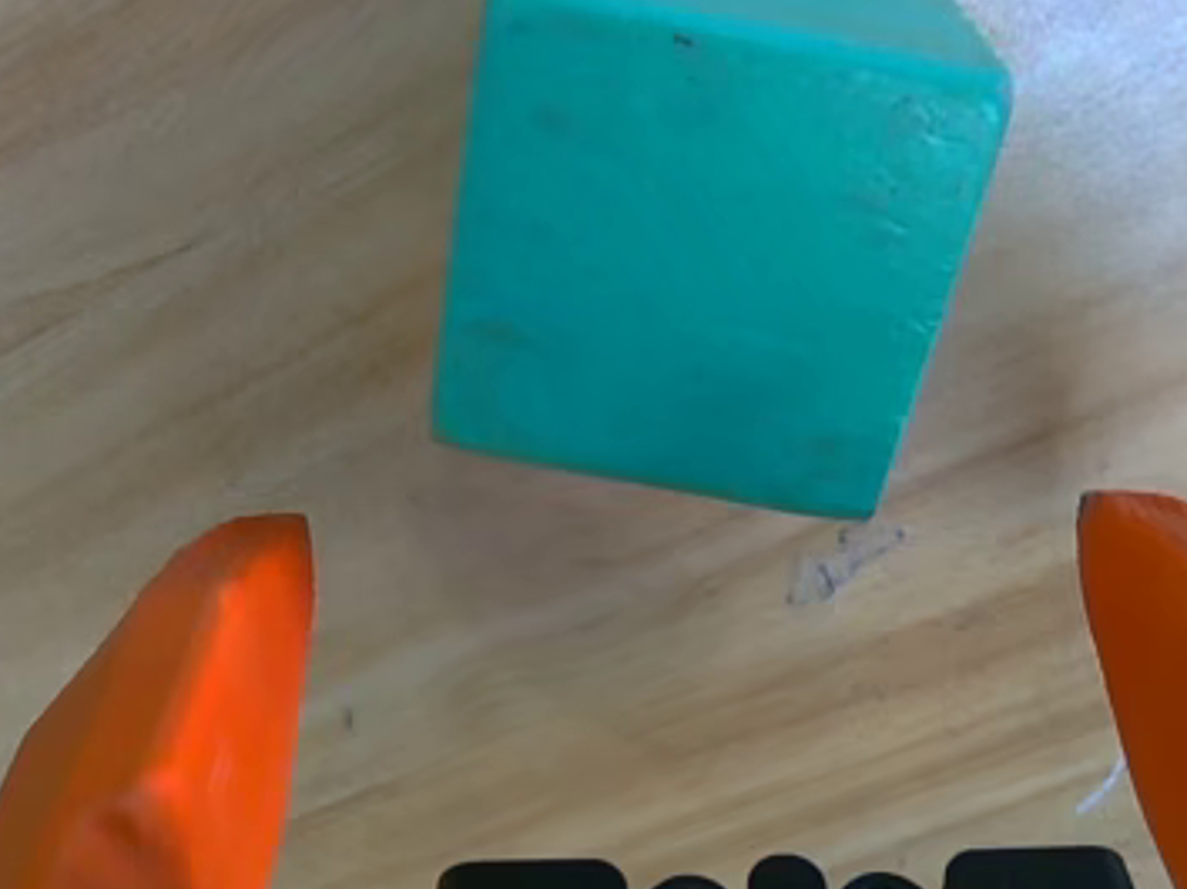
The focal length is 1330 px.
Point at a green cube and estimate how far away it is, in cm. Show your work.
Position in the image: (719, 219)
Endpoints: (462, 167), (963, 262)
Span in the image = √((963 - 462)² + (262 - 167)²) = 510 px
Physical span ≈ 4.0 cm
Distance = focal length · physical span / span in the image = 1330 · 4.0 / 510 = 10.4 cm
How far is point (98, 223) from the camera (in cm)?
14.9
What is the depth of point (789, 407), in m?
0.111
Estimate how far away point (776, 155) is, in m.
0.100
